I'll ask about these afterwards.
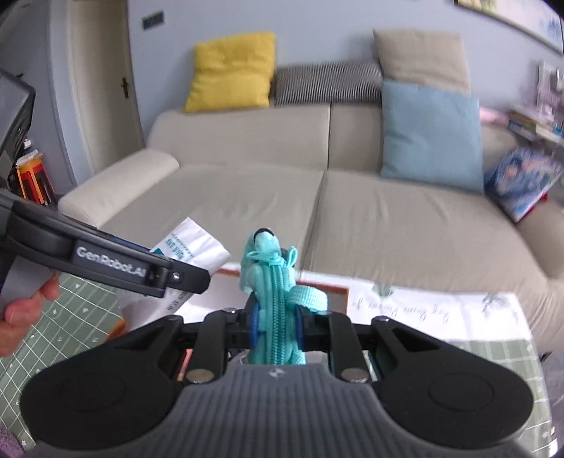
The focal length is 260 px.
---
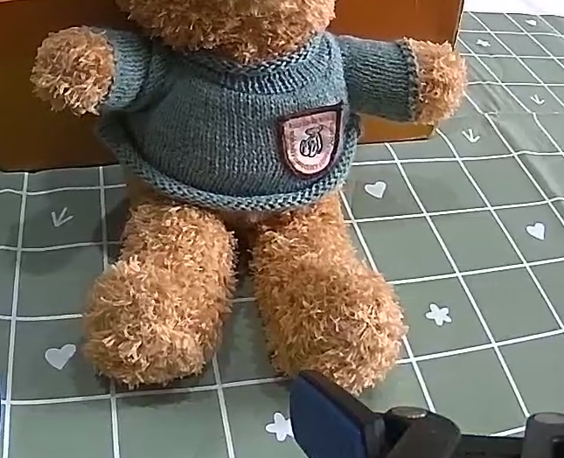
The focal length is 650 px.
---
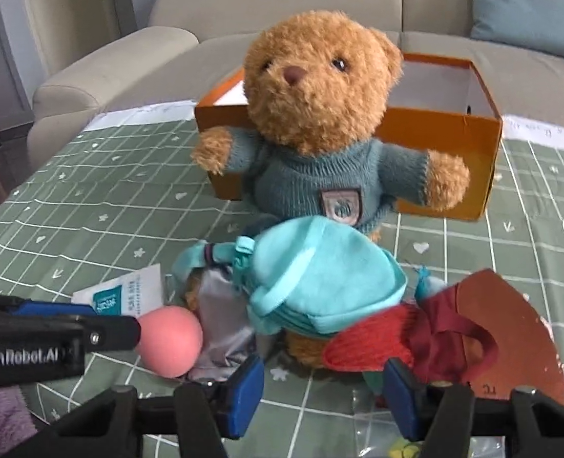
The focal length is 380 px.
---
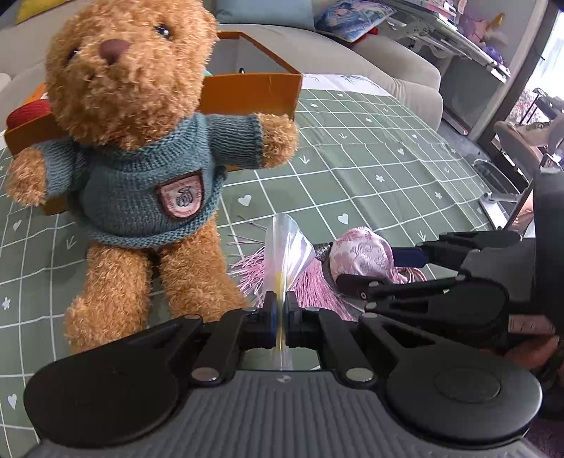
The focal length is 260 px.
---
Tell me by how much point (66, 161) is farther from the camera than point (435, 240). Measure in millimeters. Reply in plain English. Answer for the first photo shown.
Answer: Something like 1148 millimeters.
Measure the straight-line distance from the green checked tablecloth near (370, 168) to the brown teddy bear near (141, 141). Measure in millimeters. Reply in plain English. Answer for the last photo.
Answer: Approximately 297 millimeters.
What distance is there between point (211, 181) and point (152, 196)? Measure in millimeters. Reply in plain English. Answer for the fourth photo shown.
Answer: Close to 49 millimeters.
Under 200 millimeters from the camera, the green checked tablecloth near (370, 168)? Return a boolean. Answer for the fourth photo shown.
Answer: False
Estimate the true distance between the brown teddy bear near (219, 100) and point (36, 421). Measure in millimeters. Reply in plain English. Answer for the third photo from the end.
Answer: The distance is about 162 millimeters.
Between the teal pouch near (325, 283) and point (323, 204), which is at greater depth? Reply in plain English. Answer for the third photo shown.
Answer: That would be point (323, 204).
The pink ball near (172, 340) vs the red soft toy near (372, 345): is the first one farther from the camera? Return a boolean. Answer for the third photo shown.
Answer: True
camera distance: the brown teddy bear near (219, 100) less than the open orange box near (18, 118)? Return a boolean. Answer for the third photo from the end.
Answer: True
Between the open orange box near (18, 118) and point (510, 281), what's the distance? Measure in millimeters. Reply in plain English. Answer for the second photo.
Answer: Around 296 millimeters, point to point.
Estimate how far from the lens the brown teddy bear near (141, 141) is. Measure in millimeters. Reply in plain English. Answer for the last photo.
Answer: The brown teddy bear near (141, 141) sits about 130 millimeters away.
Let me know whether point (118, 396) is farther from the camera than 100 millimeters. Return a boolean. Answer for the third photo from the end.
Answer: True
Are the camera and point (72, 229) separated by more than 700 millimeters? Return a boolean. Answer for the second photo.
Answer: False
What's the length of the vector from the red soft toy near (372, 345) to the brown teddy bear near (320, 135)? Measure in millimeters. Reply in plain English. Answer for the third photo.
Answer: That's roughly 147 millimeters.
